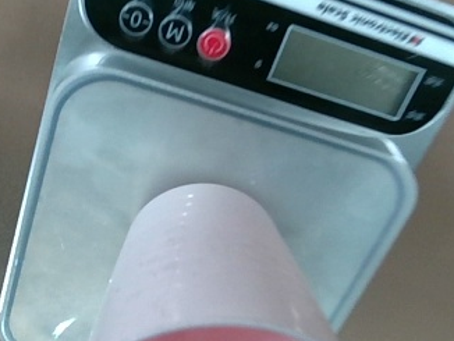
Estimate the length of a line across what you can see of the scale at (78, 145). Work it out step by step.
Physical span ≈ 14.9 cm
Edge pixels: (43, 112), (395, 237)
Apparent span = √((395 − 43)² + (237 − 112)²) = 374 px
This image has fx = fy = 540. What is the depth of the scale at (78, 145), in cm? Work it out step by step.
Distance from the camera = focal length × physical span / apparent span = 540 × 14.9 / 374 = 21.5 cm
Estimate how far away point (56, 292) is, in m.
0.23
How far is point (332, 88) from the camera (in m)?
0.21
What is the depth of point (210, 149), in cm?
20.4
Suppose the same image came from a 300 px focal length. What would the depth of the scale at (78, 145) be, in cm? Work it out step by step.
Distance from the camera = focal length × physical span / apparent span = 300 × 14.9 / 374 = 12.0 cm
